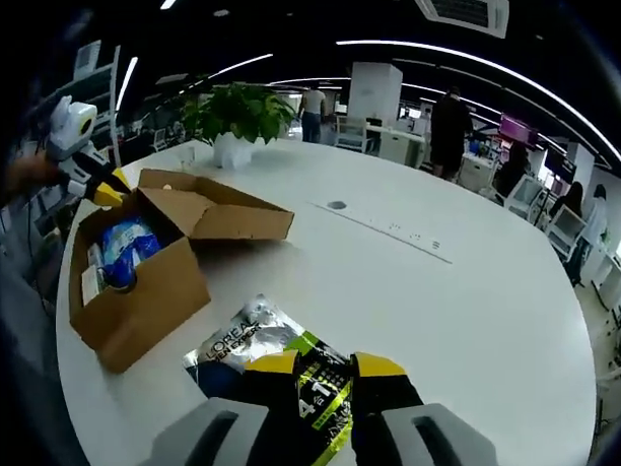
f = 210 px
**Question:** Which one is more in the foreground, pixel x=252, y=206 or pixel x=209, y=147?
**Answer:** Of the two, pixel x=252, y=206 and pixel x=209, y=147, the one nearest the camera is pixel x=252, y=206.

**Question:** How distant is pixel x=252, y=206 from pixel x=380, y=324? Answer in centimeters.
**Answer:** From pixel x=380, y=324 to pixel x=252, y=206 it is 26 cm.

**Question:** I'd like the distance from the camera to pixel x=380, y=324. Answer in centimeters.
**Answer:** The camera is separated from pixel x=380, y=324 by 21 cm.

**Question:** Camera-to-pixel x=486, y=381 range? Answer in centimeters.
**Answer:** Seen from the camera, pixel x=486, y=381 lies at a depth of 13 cm.

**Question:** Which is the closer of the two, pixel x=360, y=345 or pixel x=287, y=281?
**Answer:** Of pixel x=360, y=345 and pixel x=287, y=281, the one in front from the camera's view is pixel x=360, y=345.

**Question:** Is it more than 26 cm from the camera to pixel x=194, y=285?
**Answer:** Nope

